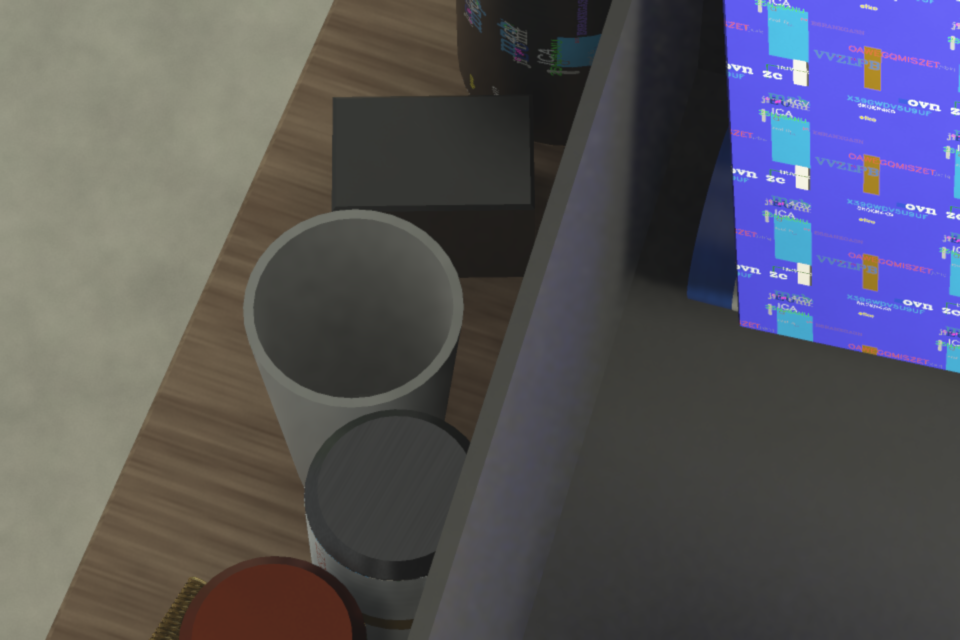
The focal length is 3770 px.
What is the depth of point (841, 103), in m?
1.048
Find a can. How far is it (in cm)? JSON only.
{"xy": [383, 510], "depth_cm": 107.1}
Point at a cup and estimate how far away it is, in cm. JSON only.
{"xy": [352, 324], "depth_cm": 119.2}
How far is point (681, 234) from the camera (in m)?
1.256
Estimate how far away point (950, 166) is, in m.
1.059
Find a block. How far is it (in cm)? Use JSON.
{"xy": [443, 172], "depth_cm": 121.3}
